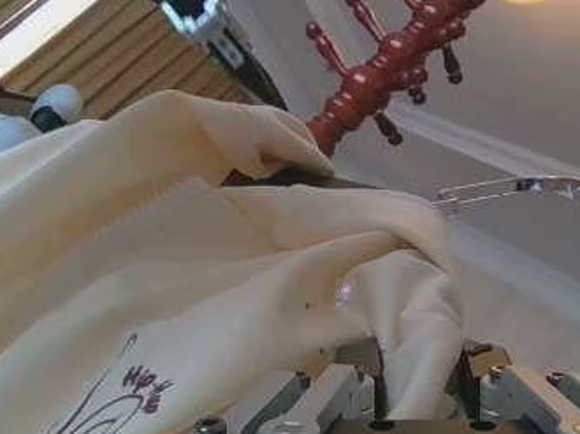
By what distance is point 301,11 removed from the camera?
4215 mm

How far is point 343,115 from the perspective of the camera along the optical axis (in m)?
1.125

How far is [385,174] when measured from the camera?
523.2 centimetres

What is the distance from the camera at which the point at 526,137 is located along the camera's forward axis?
3.524 m

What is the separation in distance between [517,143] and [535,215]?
475mm

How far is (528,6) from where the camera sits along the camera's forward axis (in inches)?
104.28

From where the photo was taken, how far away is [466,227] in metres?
4.824

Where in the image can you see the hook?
(512, 188)

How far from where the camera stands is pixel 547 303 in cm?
417.7

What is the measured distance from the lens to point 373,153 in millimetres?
5189

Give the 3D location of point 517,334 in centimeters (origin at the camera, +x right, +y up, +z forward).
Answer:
(141.1, -73.4, 414.6)

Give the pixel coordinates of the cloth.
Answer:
(92, 303)

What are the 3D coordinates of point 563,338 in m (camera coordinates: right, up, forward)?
(1.637, -0.732, 3.971)
